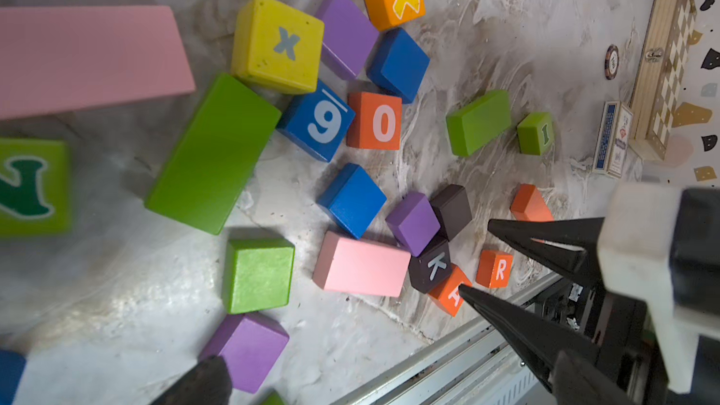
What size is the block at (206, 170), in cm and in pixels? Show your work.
Actual size ≈ 5.9 cm
Edges: (180, 221), (250, 90)
Apparent size = √((250 − 180)² + (221 − 90)²) = 149 px
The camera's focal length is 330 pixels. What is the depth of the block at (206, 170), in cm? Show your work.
Distance from the camera = focal length × actual size ÷ apparent size = 330 × 5.9 ÷ 149 = 13.1 cm
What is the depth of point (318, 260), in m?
0.19
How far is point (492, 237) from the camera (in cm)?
30.7
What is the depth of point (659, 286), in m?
0.10
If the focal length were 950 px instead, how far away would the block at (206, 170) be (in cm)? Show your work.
Distance from the camera = focal length × actual size ÷ apparent size = 950 × 5.9 ÷ 149 = 37.6 cm
